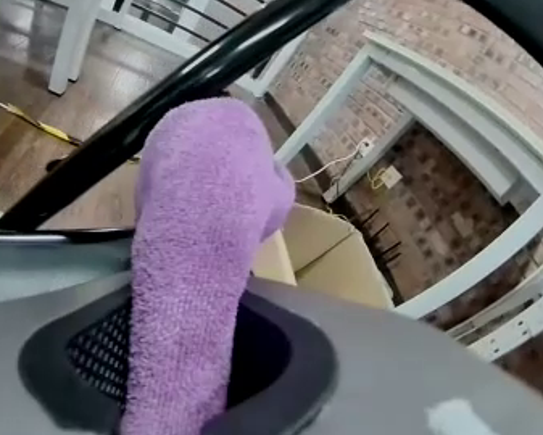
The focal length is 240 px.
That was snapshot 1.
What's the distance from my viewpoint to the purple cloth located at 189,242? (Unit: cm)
6.4 cm
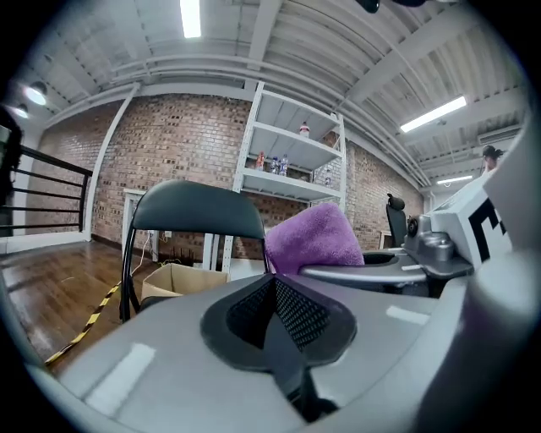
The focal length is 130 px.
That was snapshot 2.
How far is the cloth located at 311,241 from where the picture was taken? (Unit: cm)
11.6 cm
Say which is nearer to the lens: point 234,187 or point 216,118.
Point 234,187
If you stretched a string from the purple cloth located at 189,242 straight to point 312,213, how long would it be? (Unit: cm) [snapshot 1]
51.6 cm
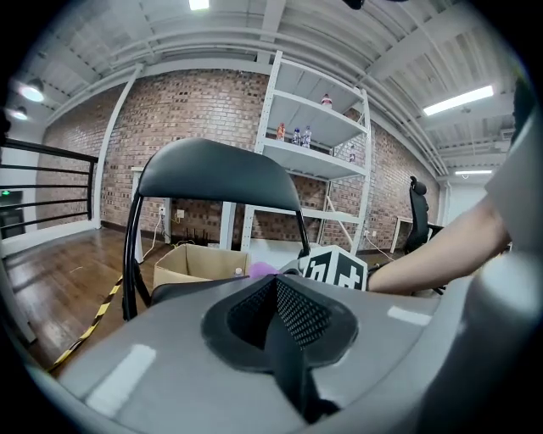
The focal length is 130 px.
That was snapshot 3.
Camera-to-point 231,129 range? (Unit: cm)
127.3 cm
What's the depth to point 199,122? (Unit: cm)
118.7 cm
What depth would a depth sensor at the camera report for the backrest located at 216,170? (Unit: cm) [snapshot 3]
30.4 cm
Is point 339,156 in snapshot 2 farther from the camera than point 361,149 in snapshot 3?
No
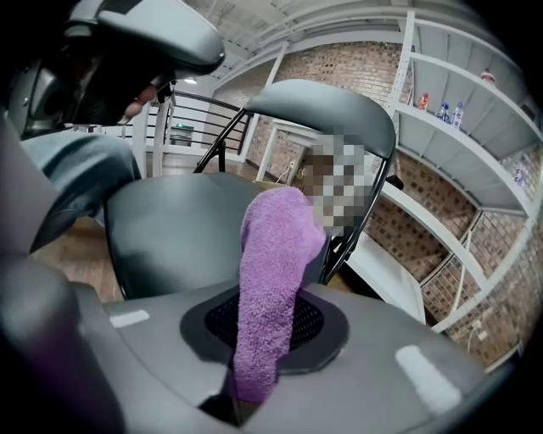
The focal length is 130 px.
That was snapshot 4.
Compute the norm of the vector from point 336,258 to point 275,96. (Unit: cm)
46.3 cm
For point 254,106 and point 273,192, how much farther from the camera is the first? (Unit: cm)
24.3 cm
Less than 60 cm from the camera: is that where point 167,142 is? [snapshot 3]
No
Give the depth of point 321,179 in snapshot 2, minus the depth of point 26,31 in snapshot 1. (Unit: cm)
125.6 cm
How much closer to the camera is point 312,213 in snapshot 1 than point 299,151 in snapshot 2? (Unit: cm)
67.6 cm
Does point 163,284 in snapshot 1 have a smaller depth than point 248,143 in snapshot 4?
Yes
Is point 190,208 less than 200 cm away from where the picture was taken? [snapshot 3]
Yes
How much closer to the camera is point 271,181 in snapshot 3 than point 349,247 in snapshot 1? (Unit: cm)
28.9 cm
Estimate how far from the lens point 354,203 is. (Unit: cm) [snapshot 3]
171.1 cm
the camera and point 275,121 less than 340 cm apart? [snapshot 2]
Yes
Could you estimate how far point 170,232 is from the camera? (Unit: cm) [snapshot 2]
125.4 cm
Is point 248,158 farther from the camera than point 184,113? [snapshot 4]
Yes
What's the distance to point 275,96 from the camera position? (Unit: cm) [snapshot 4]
30.6 cm
